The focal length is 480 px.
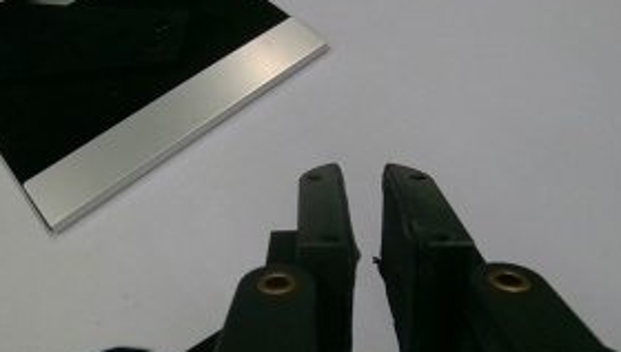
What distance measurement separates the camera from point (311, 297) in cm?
6.8

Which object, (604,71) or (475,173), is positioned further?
(604,71)

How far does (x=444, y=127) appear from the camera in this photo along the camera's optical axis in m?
0.22

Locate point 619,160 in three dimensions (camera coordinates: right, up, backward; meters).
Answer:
(0.139, 0.007, -0.212)

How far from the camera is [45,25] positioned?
10.44 inches

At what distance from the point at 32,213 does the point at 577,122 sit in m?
0.25

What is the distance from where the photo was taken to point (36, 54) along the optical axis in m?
0.25

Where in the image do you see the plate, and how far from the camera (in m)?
(118, 69), 0.249 m

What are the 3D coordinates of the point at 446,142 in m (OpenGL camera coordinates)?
(0.063, 0.015, -0.220)

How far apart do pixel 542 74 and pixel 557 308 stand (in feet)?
0.68

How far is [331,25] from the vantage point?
0.26 metres

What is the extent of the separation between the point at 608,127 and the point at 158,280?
21.2 cm

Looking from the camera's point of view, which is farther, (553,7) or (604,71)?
(553,7)

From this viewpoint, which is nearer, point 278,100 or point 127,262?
point 127,262

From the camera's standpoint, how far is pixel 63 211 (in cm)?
20.7

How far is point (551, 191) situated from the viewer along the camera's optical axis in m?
0.20

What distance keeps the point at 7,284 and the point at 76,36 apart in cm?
13.7

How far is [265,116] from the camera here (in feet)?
0.76
